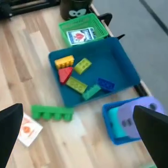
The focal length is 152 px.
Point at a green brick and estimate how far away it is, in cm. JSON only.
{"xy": [52, 113], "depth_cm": 45.2}
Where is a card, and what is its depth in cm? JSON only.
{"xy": [28, 129], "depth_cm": 43.1}
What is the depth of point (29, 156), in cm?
42.3
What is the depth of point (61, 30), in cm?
56.1
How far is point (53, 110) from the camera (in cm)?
44.6
